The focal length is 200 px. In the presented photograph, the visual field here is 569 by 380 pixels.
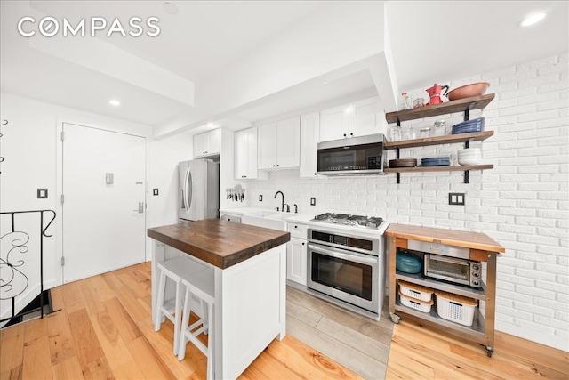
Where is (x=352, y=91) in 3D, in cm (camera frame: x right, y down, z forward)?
(82, -120, 241)

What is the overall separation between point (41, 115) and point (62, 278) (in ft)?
7.01

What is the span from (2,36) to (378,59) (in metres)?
2.67

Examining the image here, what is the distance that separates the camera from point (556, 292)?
171 centimetres

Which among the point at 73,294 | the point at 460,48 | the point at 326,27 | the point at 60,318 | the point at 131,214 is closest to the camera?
the point at 326,27

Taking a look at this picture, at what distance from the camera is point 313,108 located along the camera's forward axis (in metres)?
2.91

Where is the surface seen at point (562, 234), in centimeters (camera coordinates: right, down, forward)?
(238, 38, 170)

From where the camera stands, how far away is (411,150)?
7.73 ft

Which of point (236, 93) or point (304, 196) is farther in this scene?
point (304, 196)

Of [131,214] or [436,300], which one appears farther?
[131,214]

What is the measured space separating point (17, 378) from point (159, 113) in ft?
9.36

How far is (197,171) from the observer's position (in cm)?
350

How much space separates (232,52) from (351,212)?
2.33m

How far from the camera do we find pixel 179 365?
58.9 inches

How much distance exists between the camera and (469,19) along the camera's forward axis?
141cm

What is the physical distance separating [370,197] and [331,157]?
29.3 inches

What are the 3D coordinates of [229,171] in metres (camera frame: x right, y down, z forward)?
(-1.00, -0.34, 3.65)

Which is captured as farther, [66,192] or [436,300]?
[66,192]

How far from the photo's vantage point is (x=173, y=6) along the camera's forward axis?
1.41m

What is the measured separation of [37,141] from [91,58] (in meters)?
1.64

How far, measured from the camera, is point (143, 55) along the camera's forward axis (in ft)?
6.46

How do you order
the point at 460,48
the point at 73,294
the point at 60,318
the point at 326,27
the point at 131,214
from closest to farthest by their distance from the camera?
the point at 326,27
the point at 460,48
the point at 60,318
the point at 73,294
the point at 131,214

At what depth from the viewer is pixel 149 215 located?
3.51m
